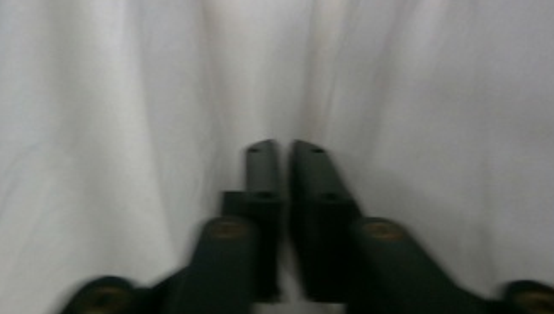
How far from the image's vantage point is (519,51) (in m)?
0.124

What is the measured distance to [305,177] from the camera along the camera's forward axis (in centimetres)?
8.6

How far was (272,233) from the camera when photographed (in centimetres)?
7.8

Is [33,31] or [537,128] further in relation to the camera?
[33,31]

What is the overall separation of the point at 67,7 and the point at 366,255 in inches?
6.45

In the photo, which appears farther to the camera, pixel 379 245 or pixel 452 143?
pixel 452 143

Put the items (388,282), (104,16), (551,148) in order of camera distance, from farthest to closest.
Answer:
1. (104,16)
2. (551,148)
3. (388,282)

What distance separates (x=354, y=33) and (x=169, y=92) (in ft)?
0.237

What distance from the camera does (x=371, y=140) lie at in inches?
5.30

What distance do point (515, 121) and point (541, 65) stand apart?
0.063ft

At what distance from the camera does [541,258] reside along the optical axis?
109 mm

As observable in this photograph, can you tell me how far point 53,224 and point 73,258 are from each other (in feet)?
0.059

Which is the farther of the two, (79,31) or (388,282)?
(79,31)

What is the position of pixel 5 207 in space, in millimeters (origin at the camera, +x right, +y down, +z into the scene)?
(-108, 20, 138)

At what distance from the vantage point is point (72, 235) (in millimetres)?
132

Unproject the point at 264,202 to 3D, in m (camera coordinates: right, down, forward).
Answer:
(-0.003, 0.010, 0.077)

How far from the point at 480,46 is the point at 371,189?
2.32 inches

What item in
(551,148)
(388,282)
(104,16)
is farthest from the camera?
(104,16)

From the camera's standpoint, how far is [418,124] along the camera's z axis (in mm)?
130

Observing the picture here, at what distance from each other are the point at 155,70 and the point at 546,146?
5.12 inches

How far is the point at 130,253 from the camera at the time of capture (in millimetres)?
122

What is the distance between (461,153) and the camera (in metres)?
0.125

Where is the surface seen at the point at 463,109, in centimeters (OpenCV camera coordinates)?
(6.1, -1.6, 12.6)
